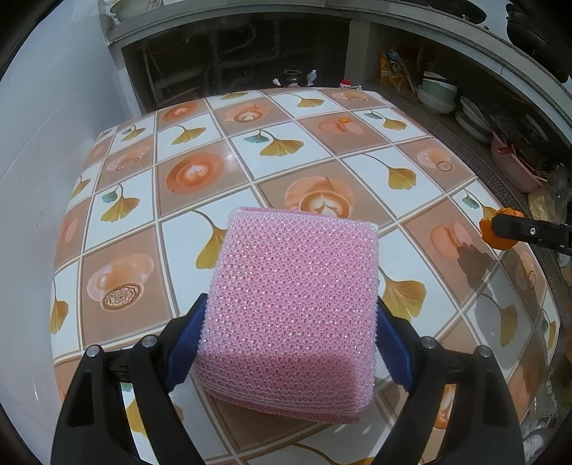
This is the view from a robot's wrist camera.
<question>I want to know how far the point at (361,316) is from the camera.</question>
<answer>About 0.086 m</answer>
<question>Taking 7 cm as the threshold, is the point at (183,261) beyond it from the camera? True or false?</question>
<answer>True</answer>
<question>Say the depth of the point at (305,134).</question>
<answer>About 0.251 m</answer>
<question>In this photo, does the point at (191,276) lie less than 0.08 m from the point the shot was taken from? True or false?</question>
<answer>False</answer>
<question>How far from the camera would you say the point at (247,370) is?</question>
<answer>About 0.077 m</answer>
